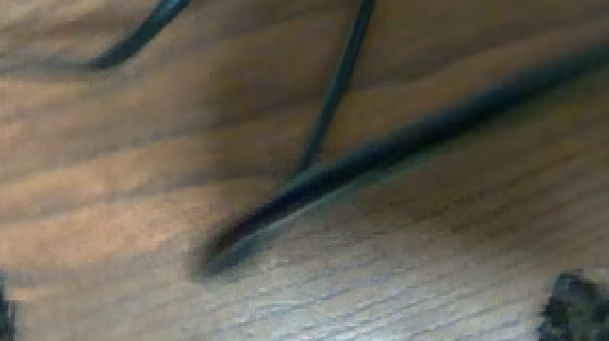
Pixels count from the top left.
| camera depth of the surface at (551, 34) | 16.0 centimeters. |
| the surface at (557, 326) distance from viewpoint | 9.4 centimeters. |
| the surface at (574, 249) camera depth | 15.6 centimeters. |
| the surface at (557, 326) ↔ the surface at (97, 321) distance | 12.9 centimeters. |
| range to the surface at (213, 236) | 17.2 centimeters. |
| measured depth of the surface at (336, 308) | 16.5 centimeters. |
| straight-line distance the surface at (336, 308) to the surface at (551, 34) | 9.0 centimeters. |
